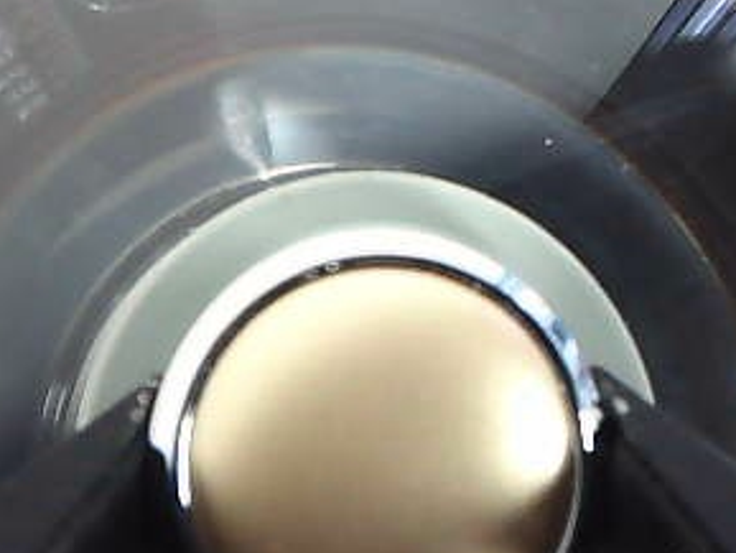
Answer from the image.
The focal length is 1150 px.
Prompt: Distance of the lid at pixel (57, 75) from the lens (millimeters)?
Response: About 184 millimeters

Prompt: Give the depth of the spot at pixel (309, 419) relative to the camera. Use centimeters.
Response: About 10.8 centimeters

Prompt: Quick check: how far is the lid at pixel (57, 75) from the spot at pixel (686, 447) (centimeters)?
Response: About 11.9 centimeters

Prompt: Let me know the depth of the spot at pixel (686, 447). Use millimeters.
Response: About 110 millimeters

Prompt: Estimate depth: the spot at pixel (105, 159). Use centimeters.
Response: About 18.7 centimeters

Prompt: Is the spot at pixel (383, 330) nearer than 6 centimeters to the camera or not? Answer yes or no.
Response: No

